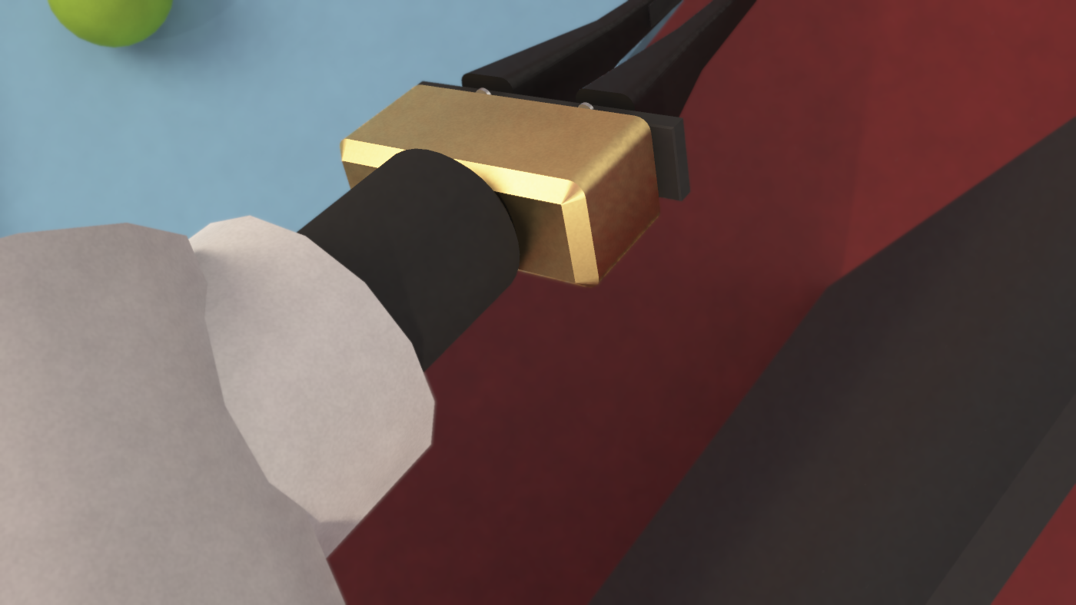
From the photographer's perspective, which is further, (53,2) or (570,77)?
(53,2)

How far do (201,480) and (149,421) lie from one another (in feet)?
0.043

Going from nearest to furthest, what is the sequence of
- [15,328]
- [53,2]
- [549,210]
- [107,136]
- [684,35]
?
1. [15,328]
2. [549,210]
3. [684,35]
4. [53,2]
5. [107,136]

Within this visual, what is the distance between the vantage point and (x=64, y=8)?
2.146 feet

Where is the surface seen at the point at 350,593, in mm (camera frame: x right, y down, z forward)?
(-255, 395, 1512)

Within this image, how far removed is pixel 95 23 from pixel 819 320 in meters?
0.964

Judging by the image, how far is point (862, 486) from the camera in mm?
644

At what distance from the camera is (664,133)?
11.24 inches

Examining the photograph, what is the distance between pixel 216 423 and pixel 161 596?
0.107 feet

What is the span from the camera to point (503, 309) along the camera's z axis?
157.2cm

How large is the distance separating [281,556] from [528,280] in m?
1.387

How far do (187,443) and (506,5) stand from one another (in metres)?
0.567

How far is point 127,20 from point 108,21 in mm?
11

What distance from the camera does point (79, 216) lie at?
0.692 meters

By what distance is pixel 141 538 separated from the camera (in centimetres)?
17.4

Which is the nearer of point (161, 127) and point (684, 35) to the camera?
point (684, 35)

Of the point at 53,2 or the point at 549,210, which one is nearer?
the point at 549,210

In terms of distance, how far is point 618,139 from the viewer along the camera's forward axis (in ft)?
0.900

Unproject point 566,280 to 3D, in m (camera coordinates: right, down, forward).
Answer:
(0.007, -0.005, 0.276)

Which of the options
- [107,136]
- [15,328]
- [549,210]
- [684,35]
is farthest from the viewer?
[107,136]

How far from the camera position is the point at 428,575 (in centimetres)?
151.5

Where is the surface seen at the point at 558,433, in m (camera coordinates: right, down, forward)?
(0.028, 0.181, 1.544)

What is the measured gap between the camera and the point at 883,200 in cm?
159.3
